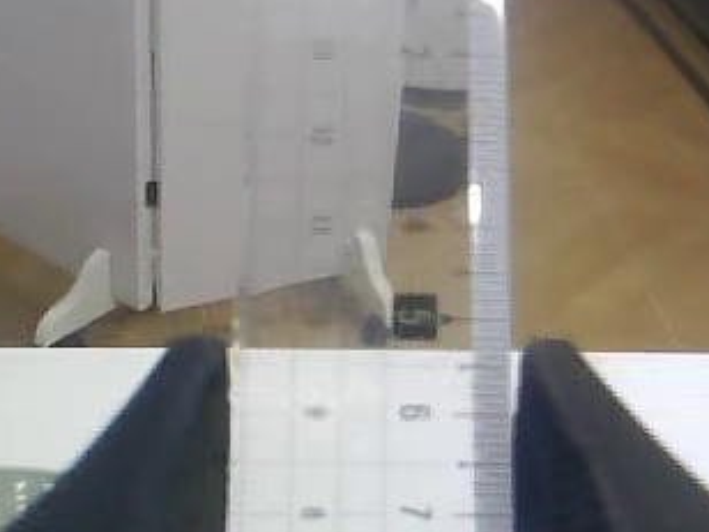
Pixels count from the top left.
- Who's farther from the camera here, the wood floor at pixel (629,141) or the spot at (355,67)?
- the wood floor at pixel (629,141)
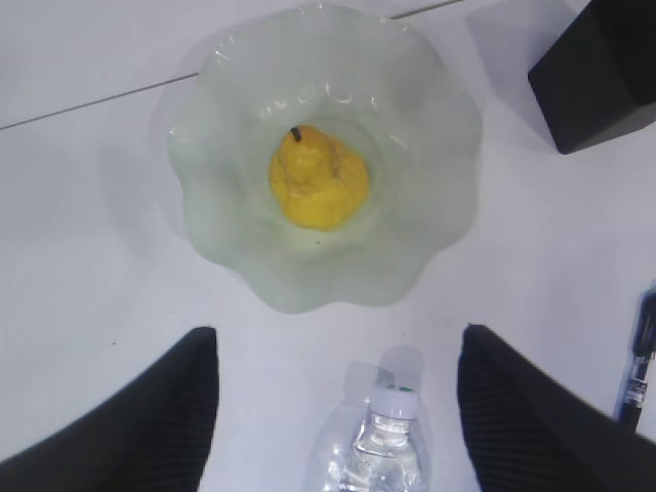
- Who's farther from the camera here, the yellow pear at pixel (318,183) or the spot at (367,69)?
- the spot at (367,69)
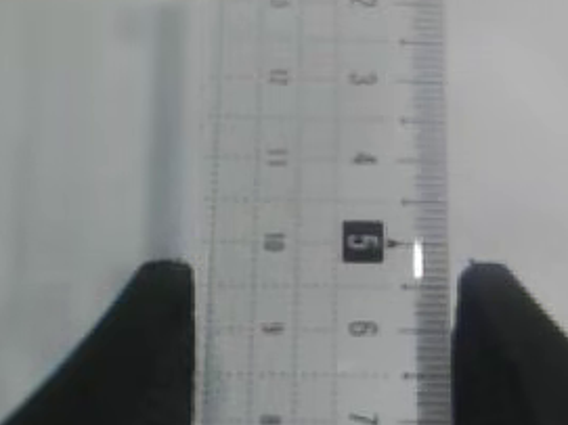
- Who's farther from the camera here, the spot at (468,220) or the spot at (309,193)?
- the spot at (468,220)
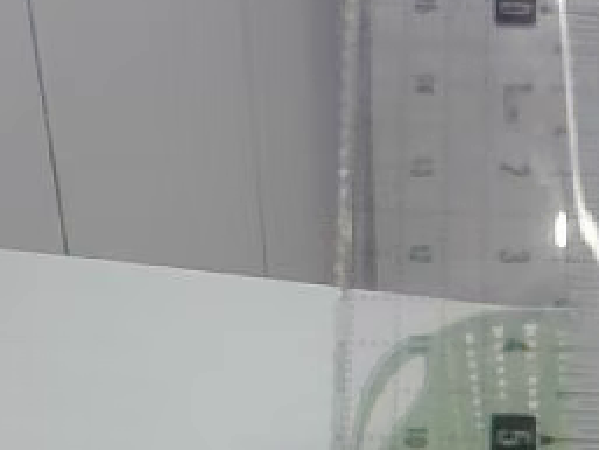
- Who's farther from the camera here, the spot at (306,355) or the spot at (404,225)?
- the spot at (306,355)
